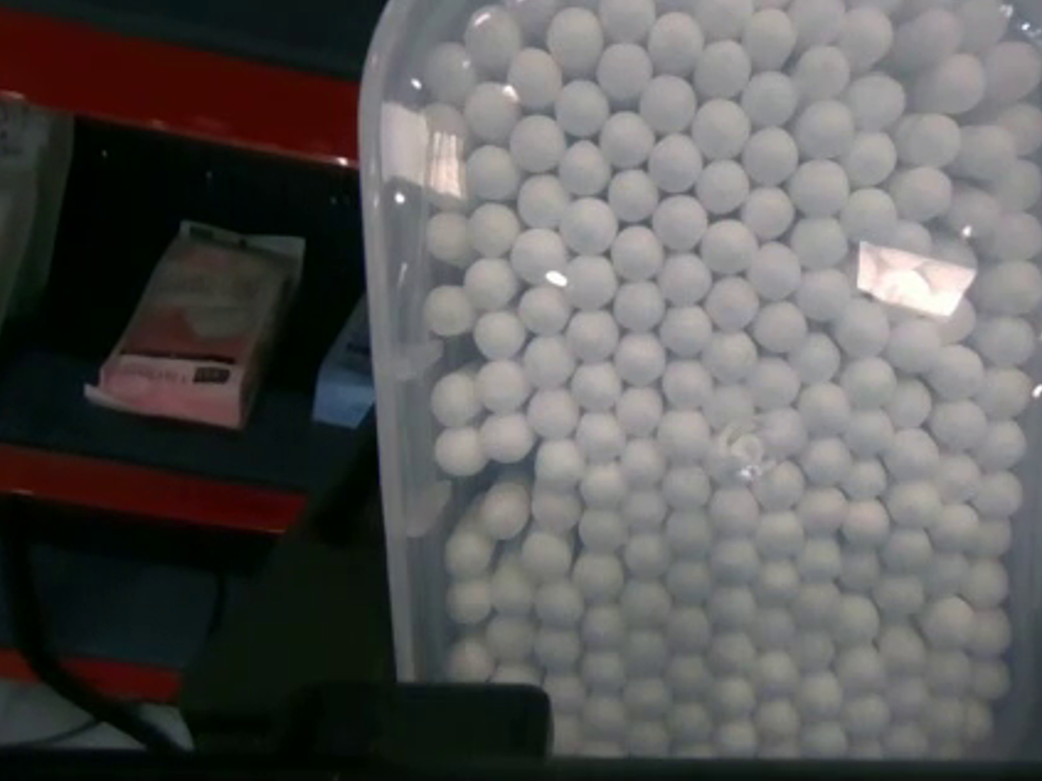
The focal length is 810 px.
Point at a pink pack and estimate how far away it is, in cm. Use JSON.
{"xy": [185, 363], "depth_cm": 67.8}
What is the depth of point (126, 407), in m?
0.667
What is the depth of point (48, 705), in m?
0.880
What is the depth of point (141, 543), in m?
0.948
